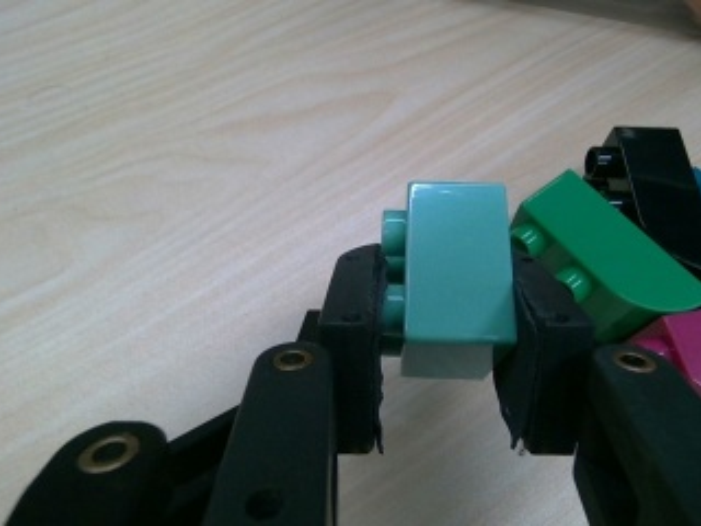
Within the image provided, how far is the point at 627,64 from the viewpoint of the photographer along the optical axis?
0.186 metres

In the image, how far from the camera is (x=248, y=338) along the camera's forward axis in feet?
0.469

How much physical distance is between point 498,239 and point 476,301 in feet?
0.046

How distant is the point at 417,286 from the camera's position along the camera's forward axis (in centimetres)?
9.1

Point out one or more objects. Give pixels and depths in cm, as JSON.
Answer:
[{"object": "pale teal brick", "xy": [456, 264], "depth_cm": 9.2}, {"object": "green brick", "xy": [612, 264], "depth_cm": 11.2}, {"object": "black brick", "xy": [660, 185], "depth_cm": 12.2}]

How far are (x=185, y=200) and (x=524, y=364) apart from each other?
12.8 cm

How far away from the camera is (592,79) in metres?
0.183

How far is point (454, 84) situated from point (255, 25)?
0.293 feet

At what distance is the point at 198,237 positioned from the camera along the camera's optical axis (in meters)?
0.160

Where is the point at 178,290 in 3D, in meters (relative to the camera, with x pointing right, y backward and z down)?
(-0.052, -0.152, 0.008)

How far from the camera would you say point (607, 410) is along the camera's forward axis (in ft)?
0.211

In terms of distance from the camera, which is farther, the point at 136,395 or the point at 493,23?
the point at 493,23

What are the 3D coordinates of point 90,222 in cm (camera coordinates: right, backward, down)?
(-8.5, -16.5, -1.3)

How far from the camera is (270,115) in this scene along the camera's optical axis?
182 mm

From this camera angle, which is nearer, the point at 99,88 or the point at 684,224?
the point at 684,224

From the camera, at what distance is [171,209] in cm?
16.5

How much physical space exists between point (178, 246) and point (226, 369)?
0.148 ft

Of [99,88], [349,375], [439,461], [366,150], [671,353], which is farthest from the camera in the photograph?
[99,88]
